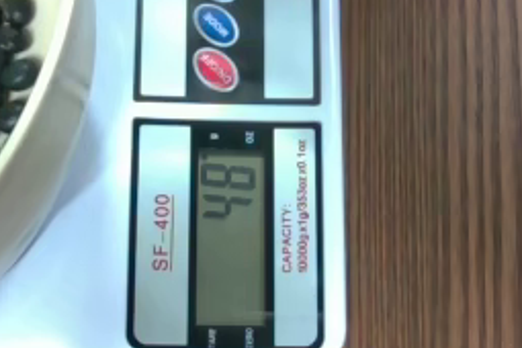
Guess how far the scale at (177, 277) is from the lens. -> 7.5 in
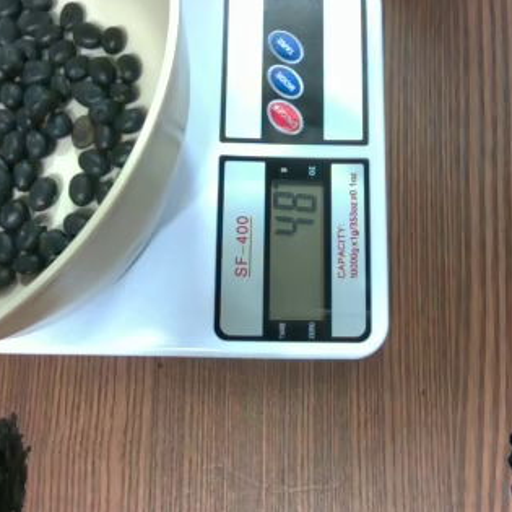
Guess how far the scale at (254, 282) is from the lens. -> 7.5 in
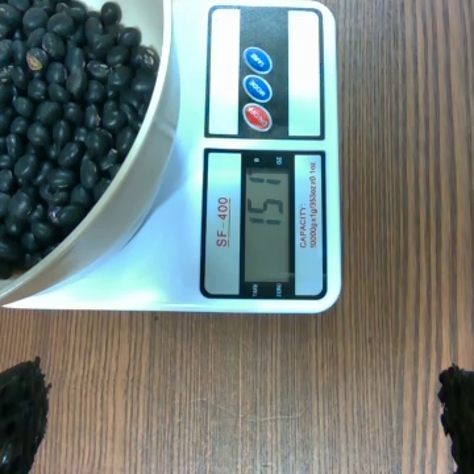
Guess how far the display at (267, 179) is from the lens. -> 7.7 in
